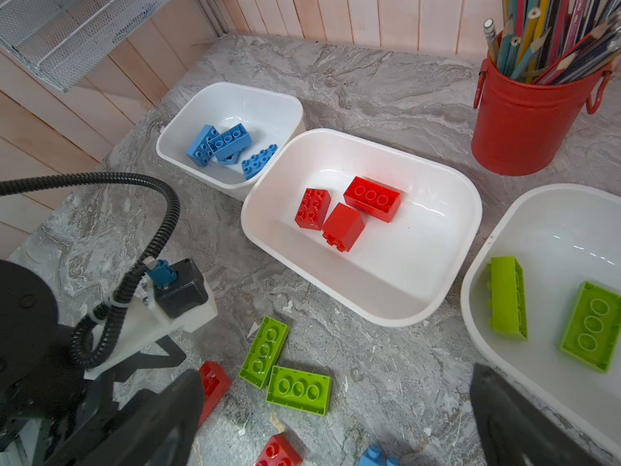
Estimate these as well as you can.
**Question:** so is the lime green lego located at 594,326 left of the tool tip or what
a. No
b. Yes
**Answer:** a.

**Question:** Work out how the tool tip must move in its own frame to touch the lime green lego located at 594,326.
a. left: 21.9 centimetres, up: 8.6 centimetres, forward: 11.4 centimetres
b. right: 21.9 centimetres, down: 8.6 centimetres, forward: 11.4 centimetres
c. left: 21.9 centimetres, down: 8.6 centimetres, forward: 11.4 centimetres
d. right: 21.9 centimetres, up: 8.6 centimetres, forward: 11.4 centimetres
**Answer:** b.

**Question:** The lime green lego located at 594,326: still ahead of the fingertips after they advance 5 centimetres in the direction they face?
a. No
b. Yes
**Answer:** b.

